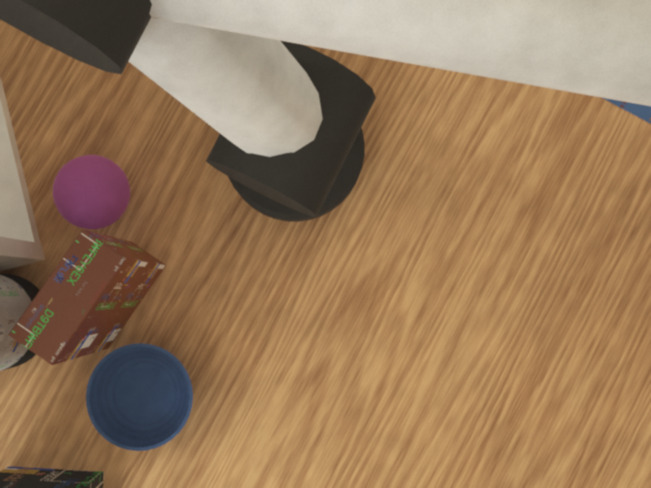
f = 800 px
proximity winner the bowl near x=139, y=397 vs the box near x=87, y=298: The box.
the ball near x=91, y=192 z-depth: 68.2 cm.
the spot at x=77, y=19 or the spot at x=130, y=300 nearer camera: The spot at x=77, y=19.
the spot at x=622, y=375 depth (from camera): 74.7 cm.
Distance (the spot at x=622, y=375, the bowl near x=139, y=397): 45.1 cm.
